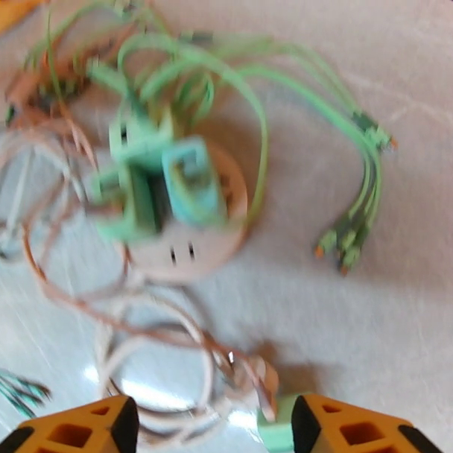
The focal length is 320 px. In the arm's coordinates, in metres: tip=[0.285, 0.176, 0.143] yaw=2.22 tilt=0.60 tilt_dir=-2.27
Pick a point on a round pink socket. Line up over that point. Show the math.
Round pink socket: pixel (220, 250)
Spot straight below the gripper: (245, 329)
Offset right in the picture ≈ -0.014 m
Offset up in the picture ≈ 0.056 m
Picture right, in the arm's axes = (cos(yaw), sin(yaw)) = (cos(2.22), sin(2.22)) = (-0.605, 0.797)
Picture up, in the arm's axes = (-sin(yaw), cos(yaw)) = (-0.797, -0.605)
Move = offset right * picture right + offset up * picture up = -0.014 * (-0.605, 0.797) + 0.056 * (-0.797, -0.605) = (-0.036, -0.045) m
New position = tip + move = (0.285, 0.176) + (-0.036, -0.045) = (0.249, 0.131) m
Length of the move = sqrt((-0.036)^2 + (-0.045)^2) = 0.058 m
Lined up before the move (within 0.02 m)? 0.058 >= 0.02, so no
